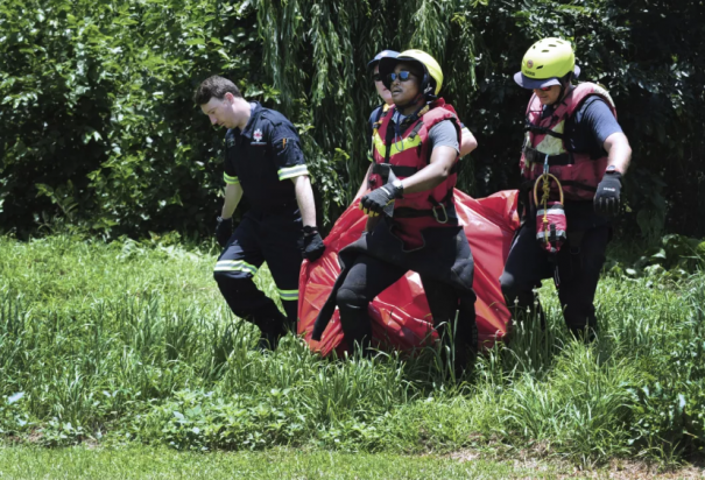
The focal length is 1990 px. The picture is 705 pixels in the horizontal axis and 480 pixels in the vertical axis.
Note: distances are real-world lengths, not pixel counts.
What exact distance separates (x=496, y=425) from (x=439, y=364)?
1.15 m

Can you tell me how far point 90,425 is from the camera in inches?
424

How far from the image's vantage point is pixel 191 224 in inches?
853

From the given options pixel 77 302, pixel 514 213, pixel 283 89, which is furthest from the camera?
pixel 283 89

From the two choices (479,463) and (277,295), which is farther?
(277,295)

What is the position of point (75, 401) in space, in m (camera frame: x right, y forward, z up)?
(-1.50, 10.75, -0.87)

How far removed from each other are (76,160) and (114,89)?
93 centimetres

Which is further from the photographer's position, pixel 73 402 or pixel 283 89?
pixel 283 89

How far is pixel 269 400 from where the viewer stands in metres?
10.8

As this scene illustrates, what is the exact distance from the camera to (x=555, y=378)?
1116cm

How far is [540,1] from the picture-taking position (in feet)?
66.3

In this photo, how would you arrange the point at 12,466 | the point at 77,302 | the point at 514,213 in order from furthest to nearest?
the point at 77,302 > the point at 514,213 > the point at 12,466

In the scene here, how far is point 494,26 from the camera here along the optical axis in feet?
68.9

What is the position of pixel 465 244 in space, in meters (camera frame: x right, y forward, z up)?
(0.63, 11.17, -0.02)

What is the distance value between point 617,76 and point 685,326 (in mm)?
8667

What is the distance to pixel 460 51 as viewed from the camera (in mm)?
20047

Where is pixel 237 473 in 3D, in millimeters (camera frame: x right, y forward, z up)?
(-538, 9281, -1090)

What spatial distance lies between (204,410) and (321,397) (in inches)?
24.6

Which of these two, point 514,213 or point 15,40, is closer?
point 514,213

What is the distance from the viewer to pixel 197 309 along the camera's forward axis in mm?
14781

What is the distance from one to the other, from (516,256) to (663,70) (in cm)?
942

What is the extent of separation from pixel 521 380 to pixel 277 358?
5.05 feet

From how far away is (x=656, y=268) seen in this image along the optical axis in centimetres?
1787
